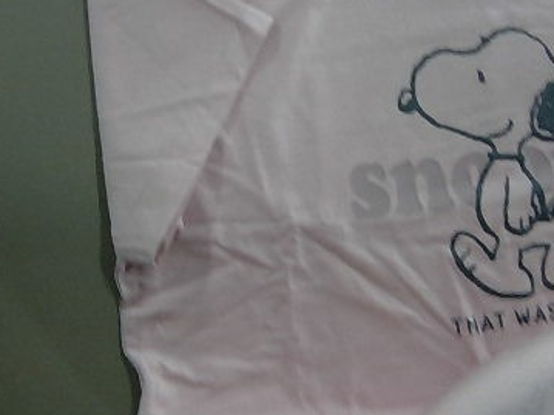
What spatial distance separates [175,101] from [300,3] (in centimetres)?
10.4

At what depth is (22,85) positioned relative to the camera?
1.415ft

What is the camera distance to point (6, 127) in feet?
1.401

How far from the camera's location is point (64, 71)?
436 mm

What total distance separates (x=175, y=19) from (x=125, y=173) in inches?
4.07

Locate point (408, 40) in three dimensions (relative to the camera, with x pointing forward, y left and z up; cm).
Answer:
(46.8, -8.6, 11.0)

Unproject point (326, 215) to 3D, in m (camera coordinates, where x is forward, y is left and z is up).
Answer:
(0.447, -0.031, -0.005)

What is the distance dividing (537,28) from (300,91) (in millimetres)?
171

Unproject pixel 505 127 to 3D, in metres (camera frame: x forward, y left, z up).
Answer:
(0.471, -0.150, 0.053)

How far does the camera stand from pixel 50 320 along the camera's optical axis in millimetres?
418

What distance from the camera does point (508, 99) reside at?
47.4cm

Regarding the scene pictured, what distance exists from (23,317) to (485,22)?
0.347 m

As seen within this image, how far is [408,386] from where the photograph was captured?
0.442 m

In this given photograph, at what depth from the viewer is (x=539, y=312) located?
459 mm

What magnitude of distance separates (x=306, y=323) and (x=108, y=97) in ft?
0.599

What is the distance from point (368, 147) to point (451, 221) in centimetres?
7.1

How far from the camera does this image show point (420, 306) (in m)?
0.449

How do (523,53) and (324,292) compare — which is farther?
(523,53)

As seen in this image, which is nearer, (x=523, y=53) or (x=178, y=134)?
(x=178, y=134)

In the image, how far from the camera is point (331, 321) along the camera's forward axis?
0.440 metres
